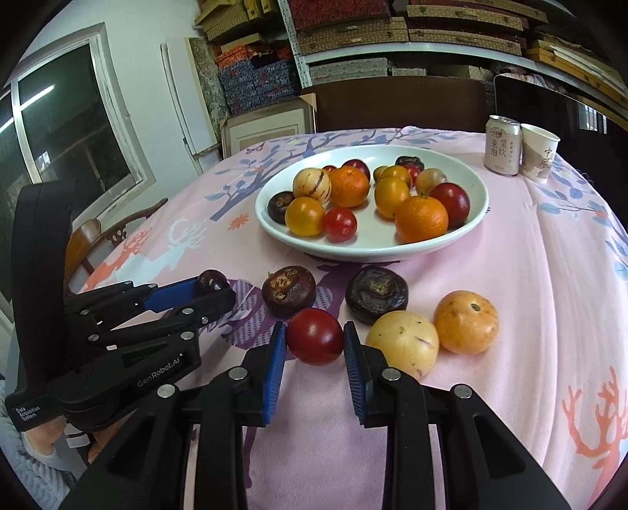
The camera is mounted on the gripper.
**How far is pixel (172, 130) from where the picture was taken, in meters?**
Looks like 1.028 m.

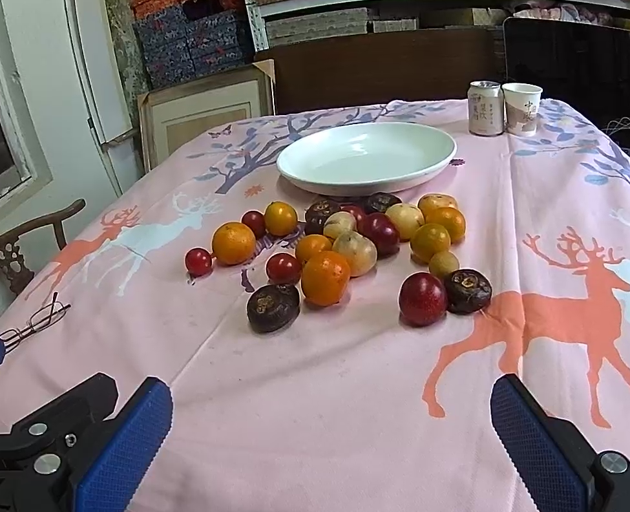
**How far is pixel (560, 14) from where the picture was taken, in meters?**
Looks like 1.013 m.

